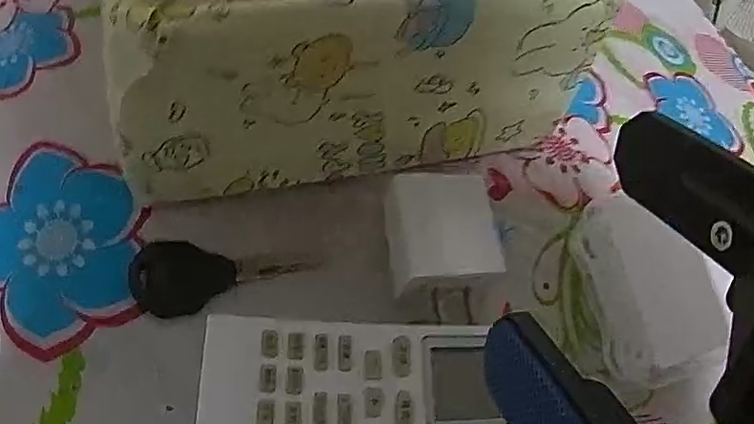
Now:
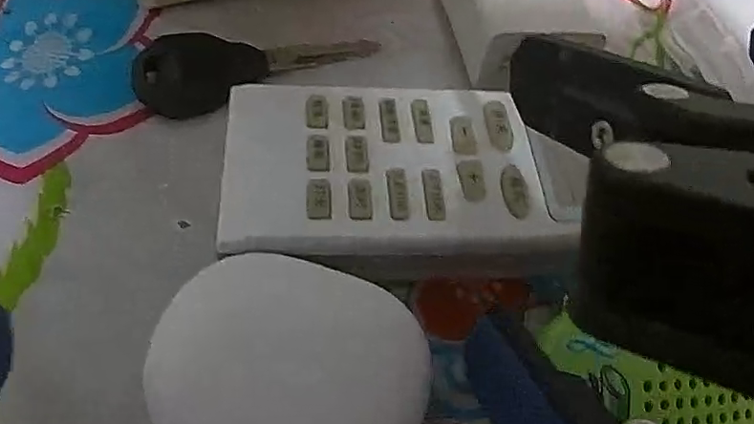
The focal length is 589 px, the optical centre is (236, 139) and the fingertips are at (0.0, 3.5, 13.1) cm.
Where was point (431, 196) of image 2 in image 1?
[343, 414]
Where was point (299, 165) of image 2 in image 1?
[253, 386]
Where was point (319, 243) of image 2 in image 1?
out of view
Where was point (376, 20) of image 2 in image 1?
[327, 231]
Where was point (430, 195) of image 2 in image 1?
[342, 413]
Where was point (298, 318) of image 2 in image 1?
out of view
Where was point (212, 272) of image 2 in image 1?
out of view
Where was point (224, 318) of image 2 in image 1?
out of view
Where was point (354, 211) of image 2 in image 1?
[288, 423]
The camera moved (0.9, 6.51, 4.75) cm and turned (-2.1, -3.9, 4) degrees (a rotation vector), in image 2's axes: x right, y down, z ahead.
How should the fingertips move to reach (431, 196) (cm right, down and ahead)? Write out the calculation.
Same point in image 1: (343, 414)
Lens distortion: too large to triangulate
Depth by eye ≈ 12.3 cm
Right of the camera = (x − centre x) × depth / focal length = (431 − 236) × 12.3 / 589 = 4.1 cm
Down from the camera = (y − centre y) × depth / focal length = (196 − 139) × 12.3 / 589 = 1.2 cm
From the fingertips = (right, down, depth) − fingertips = (4.1, 1.2, 12.3) − (0.0, 3.5, 13.1) = (4.1, -2.3, -0.8) cm
Between the fingers? no
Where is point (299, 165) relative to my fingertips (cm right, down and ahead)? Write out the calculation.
Same point in image 1: (253, 386)
Lens distortion: too large to triangulate
Depth by eye ≈ 13.0 cm
Right of the camera = (x − centre x) × depth / focal length = (299 − 236) × 13.0 / 589 = 1.4 cm
Down from the camera = (y − centre y) × depth / focal length = (165 − 139) × 13.0 / 589 = 0.6 cm
From the fingertips = (right, down, depth) − fingertips = (1.4, 0.6, 13.0) − (0.0, 3.5, 13.1) = (1.4, -2.9, -0.1) cm
Between the fingers? no
